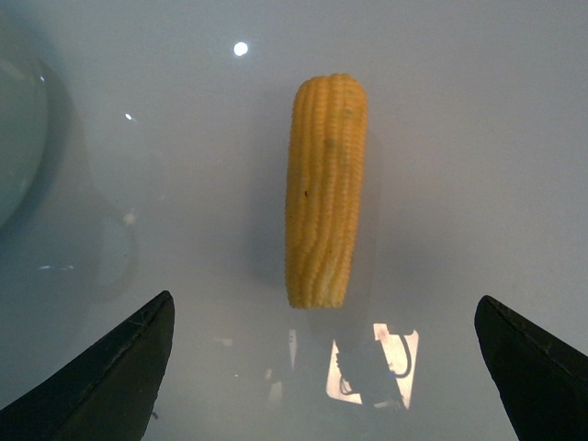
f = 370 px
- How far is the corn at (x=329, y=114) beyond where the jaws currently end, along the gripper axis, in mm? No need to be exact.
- 142mm along the approach axis.
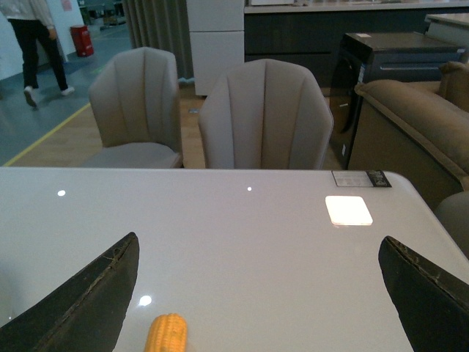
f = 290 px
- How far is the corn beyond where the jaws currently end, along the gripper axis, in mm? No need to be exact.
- 143mm along the approach axis.
